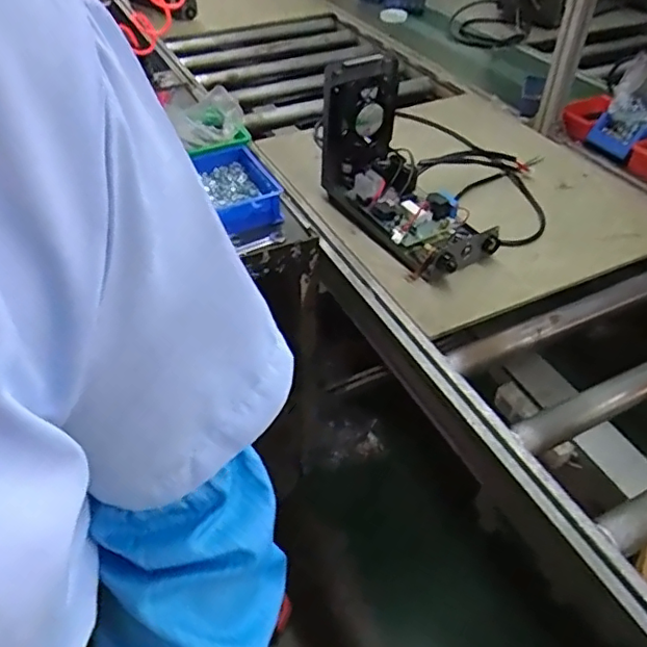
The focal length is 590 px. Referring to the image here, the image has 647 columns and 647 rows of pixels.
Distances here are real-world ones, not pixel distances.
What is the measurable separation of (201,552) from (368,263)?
0.761m

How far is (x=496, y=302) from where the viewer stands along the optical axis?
93.8cm

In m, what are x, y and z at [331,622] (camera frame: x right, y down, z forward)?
(0.017, 0.662, 1.298)

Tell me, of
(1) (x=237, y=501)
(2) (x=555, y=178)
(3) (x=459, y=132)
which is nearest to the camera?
(1) (x=237, y=501)

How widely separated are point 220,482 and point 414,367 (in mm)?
570

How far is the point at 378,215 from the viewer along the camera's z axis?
3.485 feet

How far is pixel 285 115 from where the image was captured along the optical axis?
1.638 metres

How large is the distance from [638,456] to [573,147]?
0.702m

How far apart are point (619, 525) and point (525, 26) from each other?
1.709 m

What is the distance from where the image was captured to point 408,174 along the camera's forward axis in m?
1.105

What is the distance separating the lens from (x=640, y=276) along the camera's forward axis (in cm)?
102.7

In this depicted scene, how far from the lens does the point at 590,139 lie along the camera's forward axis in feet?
4.310

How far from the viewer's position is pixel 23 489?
166 millimetres

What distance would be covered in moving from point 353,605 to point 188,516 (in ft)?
3.775

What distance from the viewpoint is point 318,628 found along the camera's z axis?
129.0 centimetres

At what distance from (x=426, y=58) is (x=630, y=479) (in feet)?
4.236

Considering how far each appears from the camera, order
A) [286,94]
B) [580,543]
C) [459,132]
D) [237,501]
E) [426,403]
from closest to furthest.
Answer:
1. [237,501]
2. [580,543]
3. [426,403]
4. [459,132]
5. [286,94]

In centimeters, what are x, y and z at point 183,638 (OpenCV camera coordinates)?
(-7.3, 16.5, 30.7)

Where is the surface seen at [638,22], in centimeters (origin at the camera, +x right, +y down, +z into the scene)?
(93.2, -89.2, 173.7)

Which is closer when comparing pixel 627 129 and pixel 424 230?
pixel 424 230

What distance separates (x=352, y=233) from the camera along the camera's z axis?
1.082 metres

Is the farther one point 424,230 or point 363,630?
point 363,630

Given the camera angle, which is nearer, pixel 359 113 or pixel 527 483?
pixel 527 483
